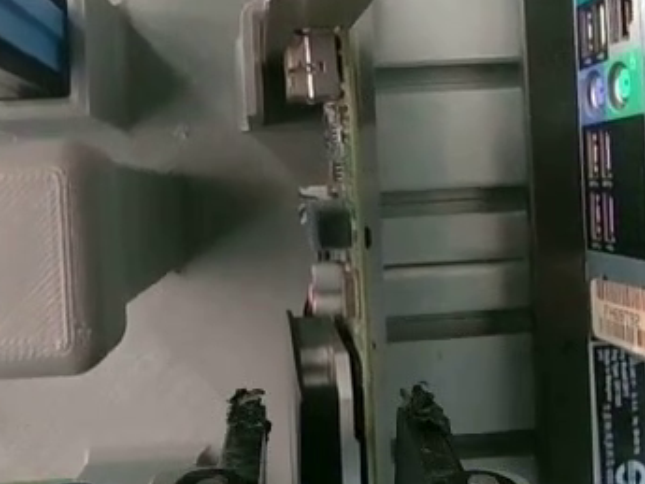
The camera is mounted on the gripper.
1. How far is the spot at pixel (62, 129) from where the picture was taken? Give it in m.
Around 0.218 metres.
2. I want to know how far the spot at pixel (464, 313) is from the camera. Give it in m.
Around 0.239 metres.
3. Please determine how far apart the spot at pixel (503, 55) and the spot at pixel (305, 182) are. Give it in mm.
Around 75 millimetres.
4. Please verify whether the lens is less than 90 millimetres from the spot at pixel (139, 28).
No.
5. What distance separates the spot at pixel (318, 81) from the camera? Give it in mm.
Around 149 millimetres.
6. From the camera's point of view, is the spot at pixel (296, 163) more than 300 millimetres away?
No.
